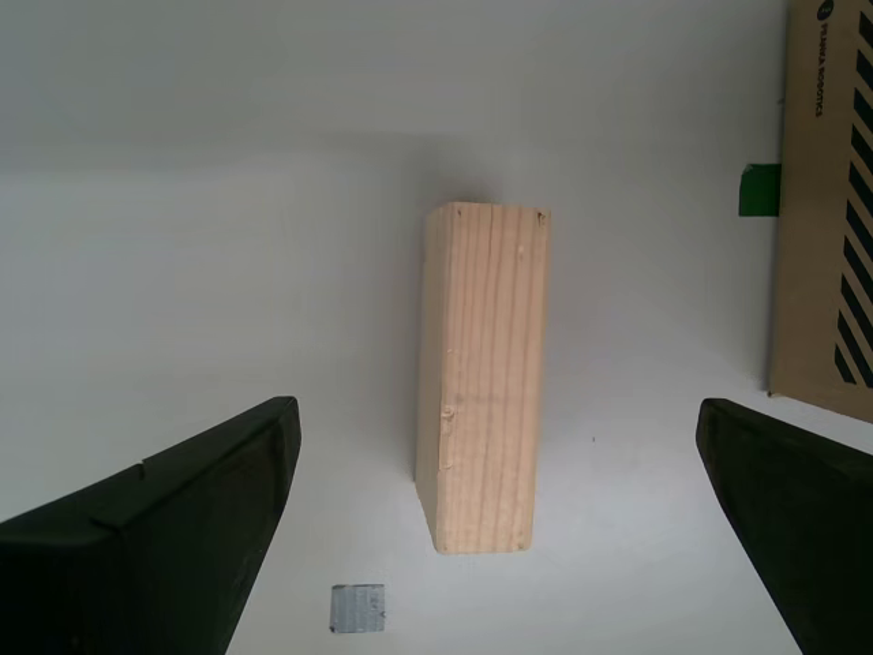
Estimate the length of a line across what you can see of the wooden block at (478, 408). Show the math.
Physical size: about 12.2 cm
Edges: (471, 551), (489, 205)
Apparent size = sqrt((489 - 471)^2 + (551 - 205)^2) = 346 px
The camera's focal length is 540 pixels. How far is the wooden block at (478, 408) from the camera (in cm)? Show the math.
Distance from the camera = focal length * physical size / apparent size = 540 * 12.2 / 346 = 19.0 cm
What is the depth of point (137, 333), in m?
0.23
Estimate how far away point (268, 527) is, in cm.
9.2
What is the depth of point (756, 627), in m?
0.29
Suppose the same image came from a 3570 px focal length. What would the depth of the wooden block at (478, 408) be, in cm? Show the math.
Distance from the camera = focal length * physical size / apparent size = 3570 * 12.2 / 346 = 125.9 cm
